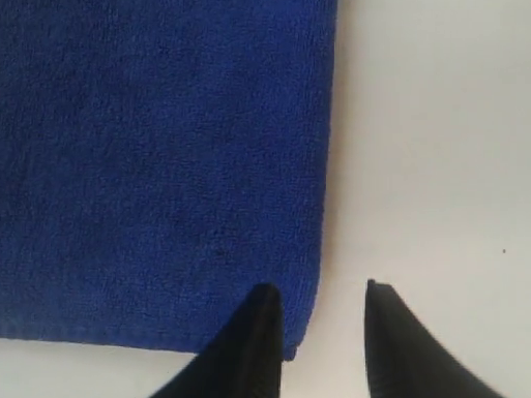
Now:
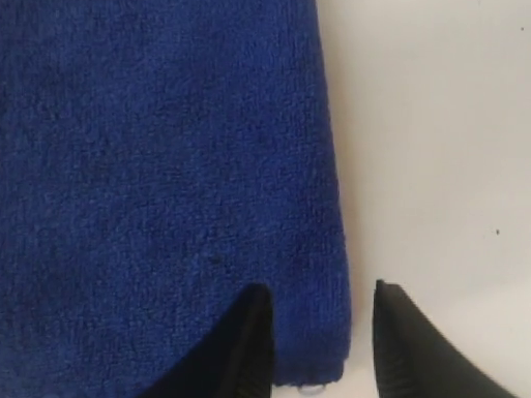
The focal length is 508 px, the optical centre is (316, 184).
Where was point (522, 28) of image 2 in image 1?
out of view
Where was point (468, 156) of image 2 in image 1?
[496, 186]
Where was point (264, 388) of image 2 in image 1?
on the gripper
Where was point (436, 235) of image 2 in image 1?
[455, 240]
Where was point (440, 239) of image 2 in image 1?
[457, 244]
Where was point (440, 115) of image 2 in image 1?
[483, 149]
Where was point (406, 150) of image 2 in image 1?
[449, 169]
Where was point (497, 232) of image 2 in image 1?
[503, 250]
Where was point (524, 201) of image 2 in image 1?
out of view
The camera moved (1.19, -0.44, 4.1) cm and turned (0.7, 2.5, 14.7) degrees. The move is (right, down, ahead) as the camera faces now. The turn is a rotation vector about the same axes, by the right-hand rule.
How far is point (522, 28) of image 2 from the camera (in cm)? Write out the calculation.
In image 1: out of view, so can't triangulate
Depth ≈ 15.6 cm
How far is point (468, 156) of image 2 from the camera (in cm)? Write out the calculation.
In image 1: (496, 186)
Lens distortion: small
Corrected for the turn = (496, 186) rotated by (-0.7, -2.5, -14.7) degrees = (467, 150)
Disparity in y = 150 - 156 = -6 px, too small to triangulate
Depth ≈ 15.2 cm
